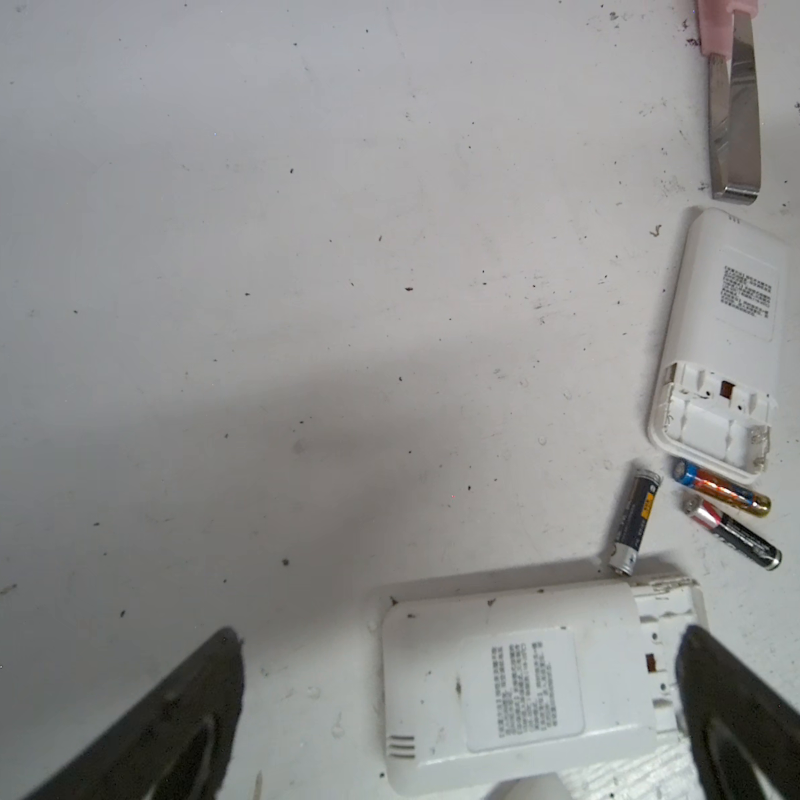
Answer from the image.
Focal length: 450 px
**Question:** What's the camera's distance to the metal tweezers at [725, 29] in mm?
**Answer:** 276 millimeters

